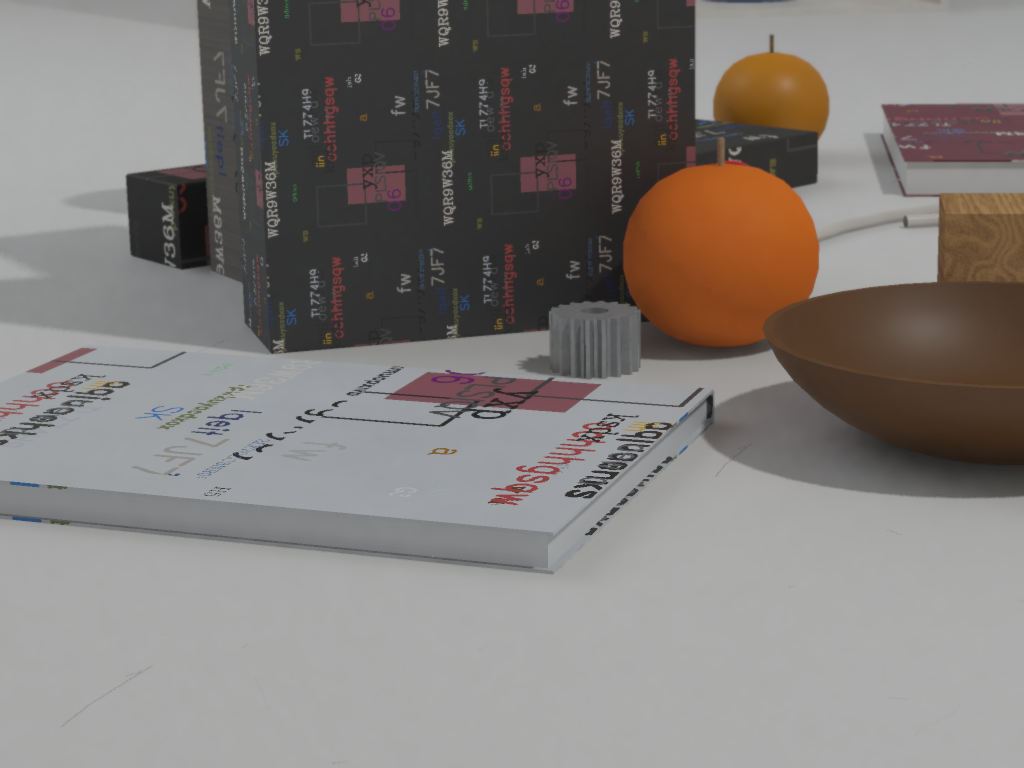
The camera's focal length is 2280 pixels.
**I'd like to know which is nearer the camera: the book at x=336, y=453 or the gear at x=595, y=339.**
The book

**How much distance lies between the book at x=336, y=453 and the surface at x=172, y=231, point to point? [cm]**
Approximately 36.0 centimeters

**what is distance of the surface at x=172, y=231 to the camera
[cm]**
Approximately 100.8 centimeters

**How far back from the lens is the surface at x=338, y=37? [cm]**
Approximately 82.8 centimeters

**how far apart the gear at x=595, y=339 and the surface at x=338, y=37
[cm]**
Approximately 14.6 centimeters

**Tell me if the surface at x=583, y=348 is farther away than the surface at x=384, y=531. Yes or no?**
Yes

